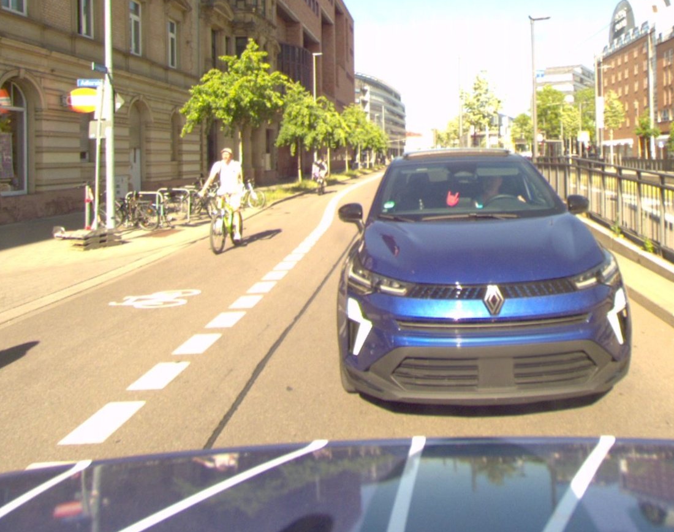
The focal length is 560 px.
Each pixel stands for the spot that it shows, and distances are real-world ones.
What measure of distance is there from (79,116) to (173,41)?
24.4 ft

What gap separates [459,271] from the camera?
10.6ft

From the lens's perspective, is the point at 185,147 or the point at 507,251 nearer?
the point at 507,251

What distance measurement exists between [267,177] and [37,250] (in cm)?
2396

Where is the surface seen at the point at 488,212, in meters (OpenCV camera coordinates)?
(1.39, -0.48, 4.89)

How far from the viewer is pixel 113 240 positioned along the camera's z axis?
11262 millimetres

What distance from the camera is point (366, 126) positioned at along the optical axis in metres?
59.4

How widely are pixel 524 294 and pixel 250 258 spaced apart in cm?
785

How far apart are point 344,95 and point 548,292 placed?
66071 millimetres

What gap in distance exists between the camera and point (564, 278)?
3.05 meters

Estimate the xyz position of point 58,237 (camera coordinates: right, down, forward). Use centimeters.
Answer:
(-541, -68, 1220)

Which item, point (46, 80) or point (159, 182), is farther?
point (159, 182)

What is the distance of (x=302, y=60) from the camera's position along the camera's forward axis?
3996cm

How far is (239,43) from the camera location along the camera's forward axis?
29.3 metres

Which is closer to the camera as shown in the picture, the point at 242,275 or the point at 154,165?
the point at 242,275

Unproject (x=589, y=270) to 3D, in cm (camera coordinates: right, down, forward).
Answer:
(149, 4, 316)

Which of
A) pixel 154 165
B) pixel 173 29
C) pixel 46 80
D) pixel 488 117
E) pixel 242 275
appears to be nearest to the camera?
pixel 242 275

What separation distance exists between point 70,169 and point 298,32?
32078mm

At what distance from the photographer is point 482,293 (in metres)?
2.97

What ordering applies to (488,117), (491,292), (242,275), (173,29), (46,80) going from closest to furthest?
(491,292) < (242,275) < (46,80) < (173,29) < (488,117)

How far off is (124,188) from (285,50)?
2287cm

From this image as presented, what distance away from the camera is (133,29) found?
2031 centimetres

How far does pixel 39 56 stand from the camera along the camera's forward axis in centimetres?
1534
